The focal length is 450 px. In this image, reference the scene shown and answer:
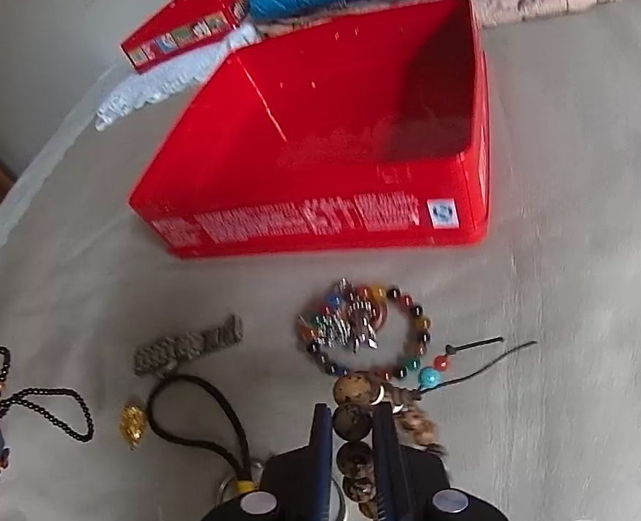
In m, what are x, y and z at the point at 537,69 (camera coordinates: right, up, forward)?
(0.185, 0.173, 0.335)

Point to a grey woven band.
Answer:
(188,348)

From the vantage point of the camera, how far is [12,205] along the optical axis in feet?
2.248

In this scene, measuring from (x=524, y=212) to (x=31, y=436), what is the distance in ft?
1.390

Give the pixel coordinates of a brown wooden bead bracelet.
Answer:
(355, 425)

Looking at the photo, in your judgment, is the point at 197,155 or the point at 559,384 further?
the point at 197,155

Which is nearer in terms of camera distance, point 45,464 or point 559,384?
point 559,384

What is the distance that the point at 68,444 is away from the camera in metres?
0.287

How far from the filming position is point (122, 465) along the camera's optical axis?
0.846 ft

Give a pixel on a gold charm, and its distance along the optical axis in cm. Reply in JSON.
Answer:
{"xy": [132, 425], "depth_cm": 26.8}

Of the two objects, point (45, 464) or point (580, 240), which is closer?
point (580, 240)

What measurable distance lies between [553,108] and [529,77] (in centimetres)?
5.1

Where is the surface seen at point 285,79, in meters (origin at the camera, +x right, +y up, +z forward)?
(-0.040, 0.194, 0.453)

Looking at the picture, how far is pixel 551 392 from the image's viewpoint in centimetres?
18.8

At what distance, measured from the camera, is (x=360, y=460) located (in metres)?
0.117

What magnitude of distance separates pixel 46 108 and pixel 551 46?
4.452 ft

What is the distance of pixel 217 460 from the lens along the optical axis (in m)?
0.235

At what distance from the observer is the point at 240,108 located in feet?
1.465

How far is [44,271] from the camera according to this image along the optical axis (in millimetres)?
461
